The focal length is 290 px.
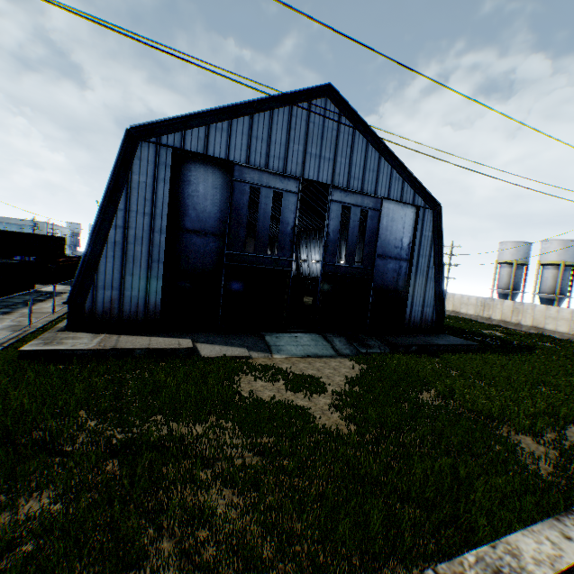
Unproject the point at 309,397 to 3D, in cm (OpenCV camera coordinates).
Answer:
(88, 436, 1137)

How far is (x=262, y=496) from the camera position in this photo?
626 cm

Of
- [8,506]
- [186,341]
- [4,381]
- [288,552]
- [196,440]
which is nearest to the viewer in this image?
[288,552]

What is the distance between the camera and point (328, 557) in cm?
527

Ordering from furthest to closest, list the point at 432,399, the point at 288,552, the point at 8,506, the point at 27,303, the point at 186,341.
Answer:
the point at 27,303
the point at 186,341
the point at 432,399
the point at 8,506
the point at 288,552

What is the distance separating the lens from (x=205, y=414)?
9.31 meters

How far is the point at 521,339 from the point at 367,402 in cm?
2792

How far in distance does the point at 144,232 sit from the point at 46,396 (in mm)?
9572

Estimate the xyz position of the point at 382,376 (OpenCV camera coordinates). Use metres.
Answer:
(4.74, 4.42, 14.34)

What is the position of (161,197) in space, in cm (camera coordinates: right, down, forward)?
(-714, -510, 1642)

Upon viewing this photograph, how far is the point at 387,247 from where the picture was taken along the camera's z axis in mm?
22827

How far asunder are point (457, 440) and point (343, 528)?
17.6 ft

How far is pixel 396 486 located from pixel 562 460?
6.50m

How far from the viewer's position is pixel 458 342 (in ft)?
74.0

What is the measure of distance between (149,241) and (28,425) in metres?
10.8

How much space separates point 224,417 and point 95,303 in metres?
11.1

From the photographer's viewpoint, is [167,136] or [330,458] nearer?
[330,458]

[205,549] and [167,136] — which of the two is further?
[167,136]

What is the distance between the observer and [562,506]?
21.5 ft

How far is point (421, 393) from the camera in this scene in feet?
42.9

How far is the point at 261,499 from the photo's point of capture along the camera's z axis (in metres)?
6.25

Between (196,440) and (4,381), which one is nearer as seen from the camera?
(196,440)

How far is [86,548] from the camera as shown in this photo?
14.9 feet
